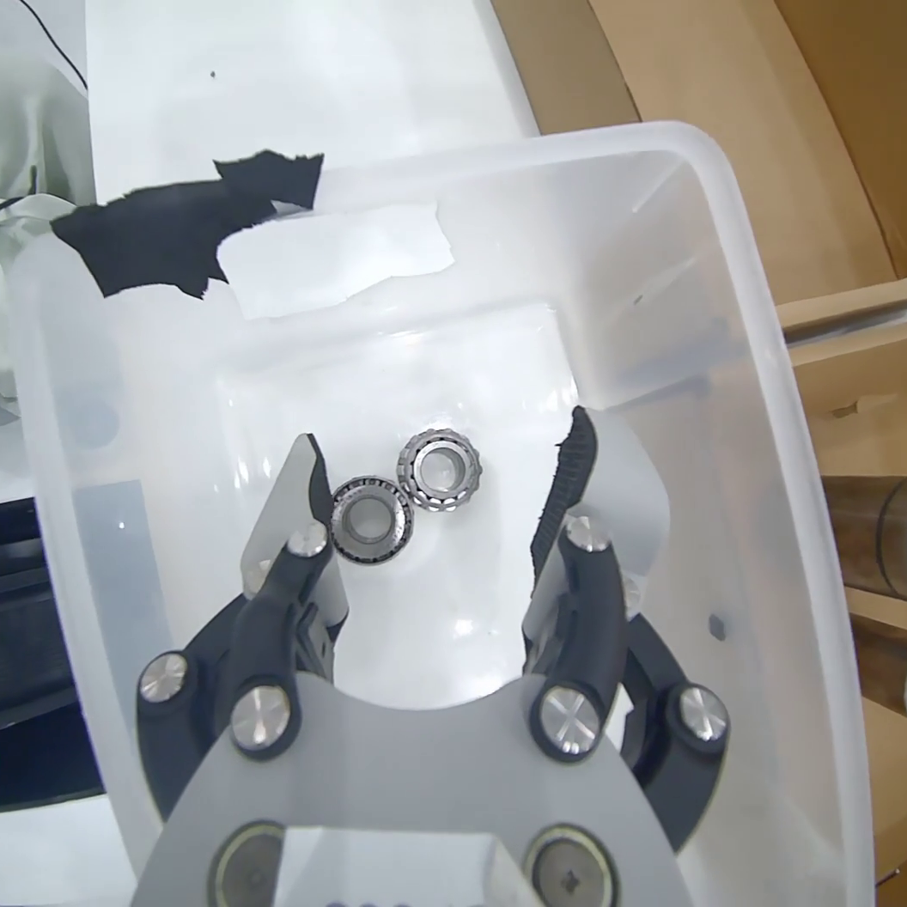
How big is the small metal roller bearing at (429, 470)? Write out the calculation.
Actual size ~ 3.7 cm
Opposite edges: (398, 470), (481, 470)
Size in pixels = 481 - 398 = 83 px
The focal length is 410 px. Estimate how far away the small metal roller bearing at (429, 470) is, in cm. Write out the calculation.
Depth = focal length * actual size / size in pixels = 410 * 3.7 / 83 = 18.3 cm
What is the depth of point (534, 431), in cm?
19.8
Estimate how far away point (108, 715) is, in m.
0.09
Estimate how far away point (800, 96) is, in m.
0.22
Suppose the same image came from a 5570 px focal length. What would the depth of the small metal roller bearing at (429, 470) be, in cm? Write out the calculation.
Depth = focal length * actual size / size in pixels = 5570 * 3.7 / 83 = 248.3 cm
